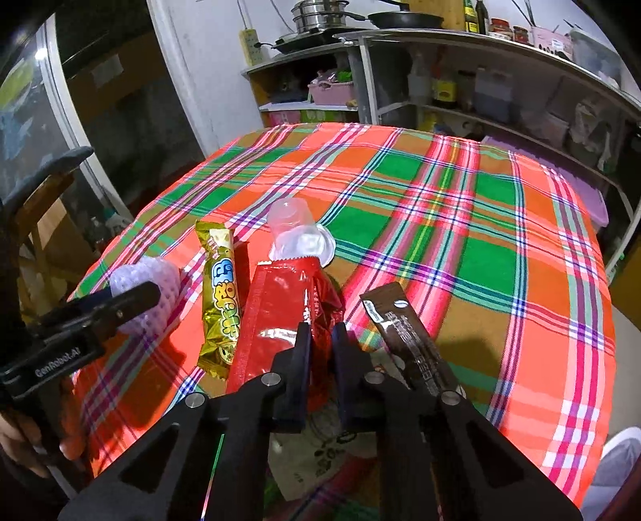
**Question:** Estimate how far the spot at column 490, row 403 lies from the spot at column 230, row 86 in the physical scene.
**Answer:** Around 145.5 centimeters.

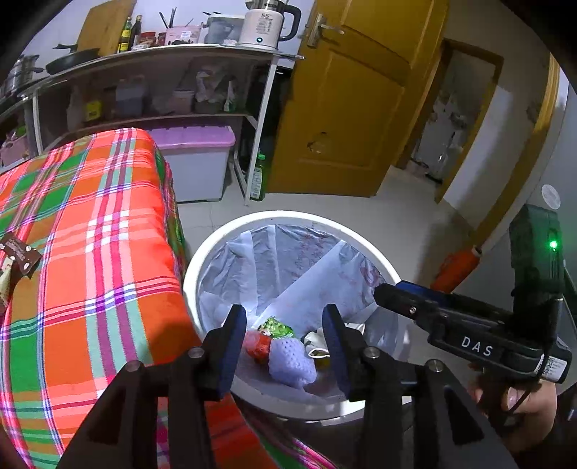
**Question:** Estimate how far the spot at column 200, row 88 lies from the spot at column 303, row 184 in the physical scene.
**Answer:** Around 75.1 centimeters.

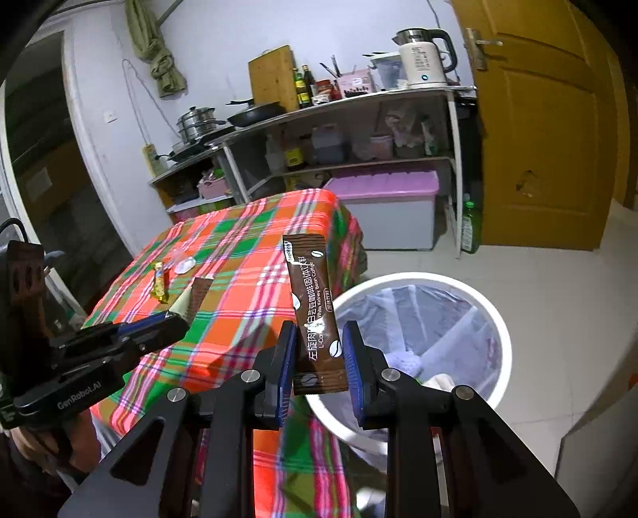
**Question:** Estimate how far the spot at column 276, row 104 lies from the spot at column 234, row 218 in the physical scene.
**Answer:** Around 84.3 centimeters.

